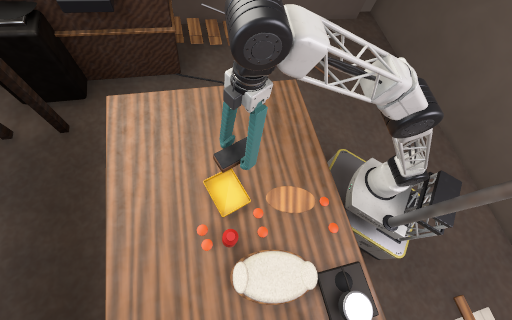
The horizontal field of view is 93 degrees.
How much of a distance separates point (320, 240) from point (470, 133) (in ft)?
6.606

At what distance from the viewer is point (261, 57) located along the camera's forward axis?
34.9cm

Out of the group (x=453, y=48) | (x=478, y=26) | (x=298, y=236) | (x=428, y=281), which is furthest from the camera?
(x=453, y=48)

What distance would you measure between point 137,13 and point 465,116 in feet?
9.023

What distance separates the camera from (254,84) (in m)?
0.424

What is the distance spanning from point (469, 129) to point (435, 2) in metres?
1.205

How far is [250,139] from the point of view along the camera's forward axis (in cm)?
57.1

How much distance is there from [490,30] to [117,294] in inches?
114.44

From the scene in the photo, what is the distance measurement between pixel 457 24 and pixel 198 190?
2.580 m

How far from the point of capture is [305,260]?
98.4cm

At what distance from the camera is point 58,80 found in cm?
172.5

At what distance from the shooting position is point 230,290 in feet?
2.994

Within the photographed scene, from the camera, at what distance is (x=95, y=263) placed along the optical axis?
59.23 inches

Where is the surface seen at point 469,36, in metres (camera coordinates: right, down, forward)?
(1.768, -1.023, 2.016)

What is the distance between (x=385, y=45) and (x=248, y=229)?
281.5 cm

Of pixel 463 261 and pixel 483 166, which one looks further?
pixel 483 166

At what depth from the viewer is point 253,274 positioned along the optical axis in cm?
90.0

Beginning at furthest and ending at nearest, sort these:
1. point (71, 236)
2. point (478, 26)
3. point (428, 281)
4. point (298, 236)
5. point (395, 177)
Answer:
point (478, 26)
point (428, 281)
point (71, 236)
point (395, 177)
point (298, 236)

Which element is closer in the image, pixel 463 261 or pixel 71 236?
pixel 71 236

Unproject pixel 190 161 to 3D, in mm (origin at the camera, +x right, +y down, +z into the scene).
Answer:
(-296, 7, 1102)

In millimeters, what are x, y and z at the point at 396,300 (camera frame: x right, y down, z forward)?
(958, 958, 1660)

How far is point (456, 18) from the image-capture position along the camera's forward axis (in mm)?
2089

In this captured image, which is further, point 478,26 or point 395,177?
point 478,26
